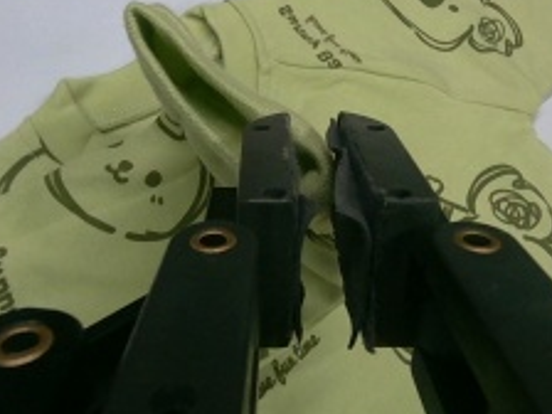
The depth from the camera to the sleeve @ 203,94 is 14.8cm.
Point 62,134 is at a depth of 18.7cm.
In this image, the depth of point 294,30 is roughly 22.8cm.
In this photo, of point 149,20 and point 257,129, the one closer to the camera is point 257,129.
